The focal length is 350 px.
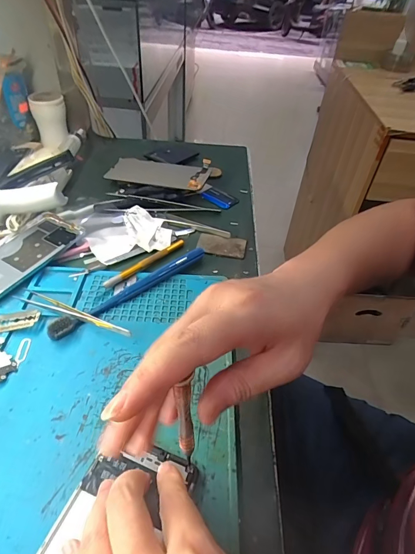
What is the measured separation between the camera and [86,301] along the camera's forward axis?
0.359 m

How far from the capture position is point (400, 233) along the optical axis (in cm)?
33.2

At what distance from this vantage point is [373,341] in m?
1.255

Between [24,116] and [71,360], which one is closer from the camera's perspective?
[71,360]

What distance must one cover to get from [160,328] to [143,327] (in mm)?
16

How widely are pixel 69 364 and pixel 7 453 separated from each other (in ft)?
0.255

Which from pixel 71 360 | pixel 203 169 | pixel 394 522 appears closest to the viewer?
pixel 71 360

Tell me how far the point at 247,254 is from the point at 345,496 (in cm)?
32.1

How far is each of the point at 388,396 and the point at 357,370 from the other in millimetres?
115

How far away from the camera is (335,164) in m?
1.001

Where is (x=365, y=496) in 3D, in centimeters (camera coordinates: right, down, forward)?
(19.3, 26.7, 42.1)

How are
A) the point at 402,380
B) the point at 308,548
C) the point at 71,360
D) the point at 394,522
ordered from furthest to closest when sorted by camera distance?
the point at 402,380 → the point at 308,548 → the point at 394,522 → the point at 71,360

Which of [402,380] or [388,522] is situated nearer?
[388,522]

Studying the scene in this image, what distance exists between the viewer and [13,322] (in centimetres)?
32.7

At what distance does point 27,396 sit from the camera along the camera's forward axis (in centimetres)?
28.2

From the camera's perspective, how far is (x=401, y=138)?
70.3cm

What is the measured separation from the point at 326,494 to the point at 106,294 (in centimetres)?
36.4

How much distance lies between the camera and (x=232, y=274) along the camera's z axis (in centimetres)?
40.3

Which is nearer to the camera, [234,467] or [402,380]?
[234,467]

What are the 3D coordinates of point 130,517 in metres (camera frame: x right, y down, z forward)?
(-0.038, 0.119, 0.171)

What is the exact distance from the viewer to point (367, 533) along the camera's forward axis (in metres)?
0.375

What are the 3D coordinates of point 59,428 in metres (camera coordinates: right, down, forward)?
(-0.114, 0.116, 0.266)

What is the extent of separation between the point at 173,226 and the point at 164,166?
0.441 ft
